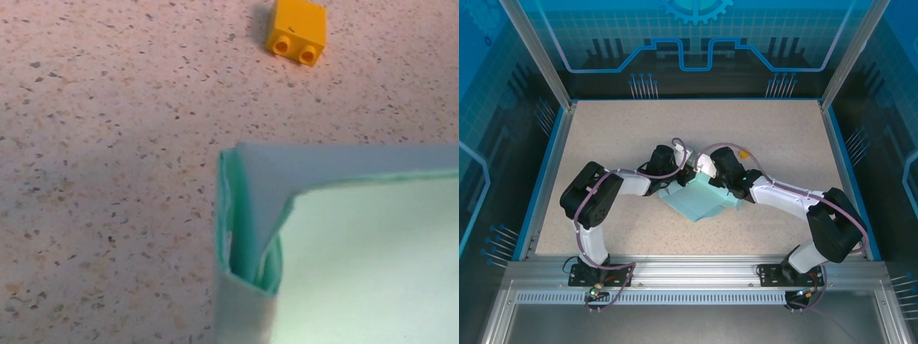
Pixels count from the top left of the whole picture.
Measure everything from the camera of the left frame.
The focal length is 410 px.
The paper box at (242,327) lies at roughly 4.8 centimeters from the camera.
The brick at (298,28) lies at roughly 23.0 centimeters from the camera.
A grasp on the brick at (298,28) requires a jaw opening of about 3.3 centimeters.
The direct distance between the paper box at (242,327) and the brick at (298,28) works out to 22.5 centimeters.
